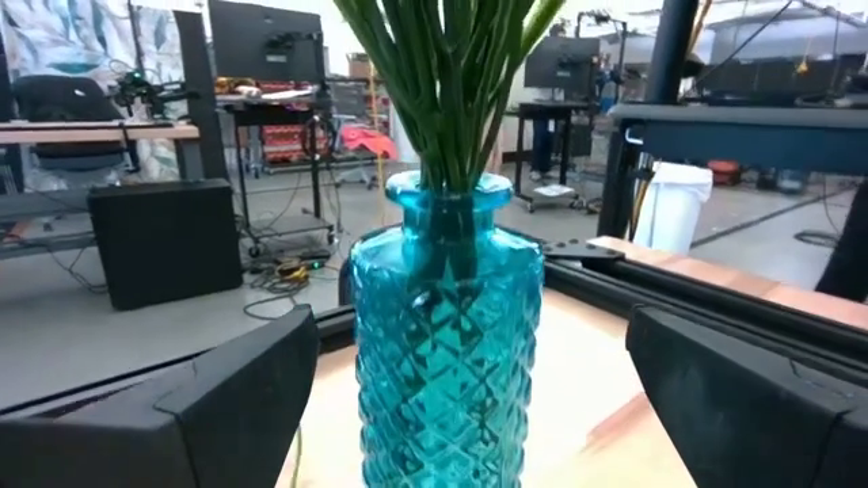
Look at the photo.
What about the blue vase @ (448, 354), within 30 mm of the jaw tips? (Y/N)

Y

